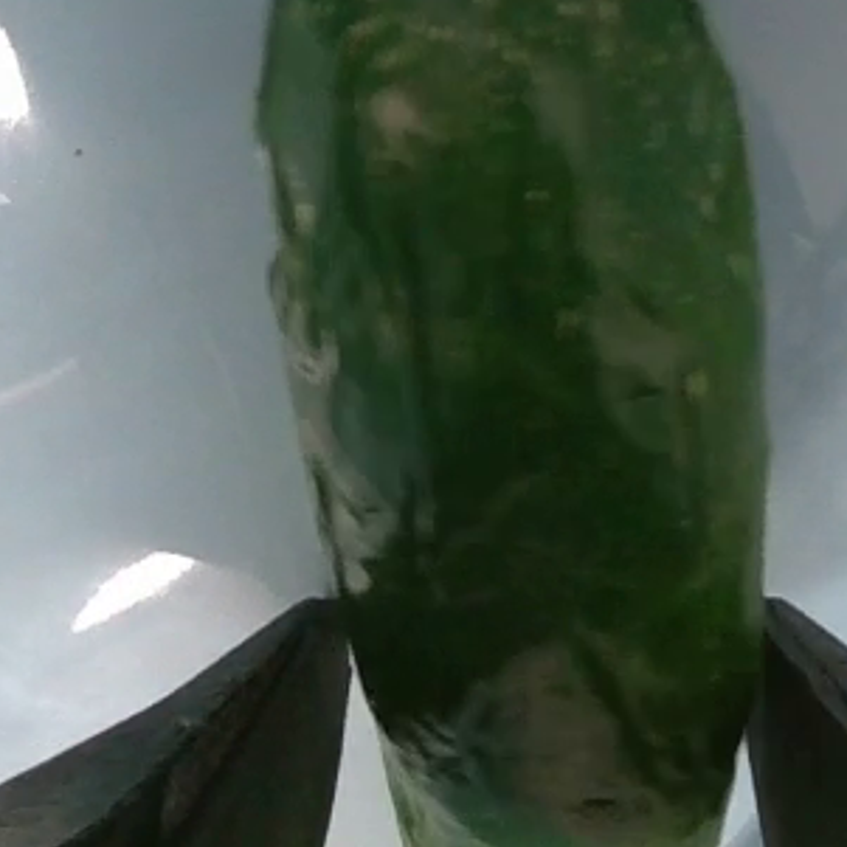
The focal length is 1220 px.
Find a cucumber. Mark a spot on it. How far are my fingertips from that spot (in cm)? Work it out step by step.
Where the fingertips would meet: pixel (539, 617), depth ≈ 14.9 cm
Cucumber: pixel (513, 271), depth ≈ 9.0 cm
Ahead = object depth − fingertip depth = 9.0 − 14.9 = -5.9 cm
Right of the fingertips ≈ -0.2 cm
Down from the fingertips ≈ -3.3 cm
Total distance = √(ahead² + right² + down²) = √((-5.9)² + (-0.2)² + (-3.3)²) = 6.8 cm
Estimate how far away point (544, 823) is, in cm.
12.2
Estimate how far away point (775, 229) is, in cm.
13.9
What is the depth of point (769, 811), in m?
0.129
